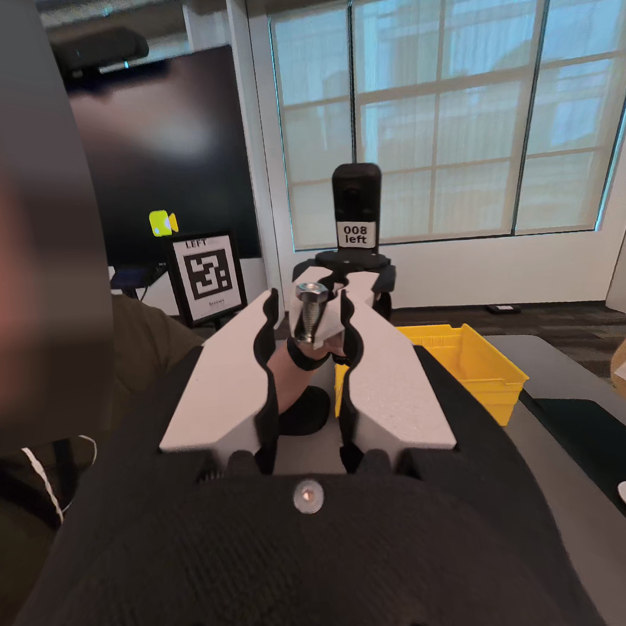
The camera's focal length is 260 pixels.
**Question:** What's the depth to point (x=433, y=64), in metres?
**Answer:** 2.31 meters

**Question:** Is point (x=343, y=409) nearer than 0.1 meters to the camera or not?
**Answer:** yes

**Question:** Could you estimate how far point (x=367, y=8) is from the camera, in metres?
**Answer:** 2.25 meters

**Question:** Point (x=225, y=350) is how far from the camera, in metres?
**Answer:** 0.09 meters

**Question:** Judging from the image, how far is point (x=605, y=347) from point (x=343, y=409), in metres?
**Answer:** 2.88 meters

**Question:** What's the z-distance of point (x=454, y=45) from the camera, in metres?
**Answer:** 2.25 meters

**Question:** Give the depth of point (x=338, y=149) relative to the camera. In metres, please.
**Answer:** 2.64 meters

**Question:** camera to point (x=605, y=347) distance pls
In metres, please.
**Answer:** 1.95 meters

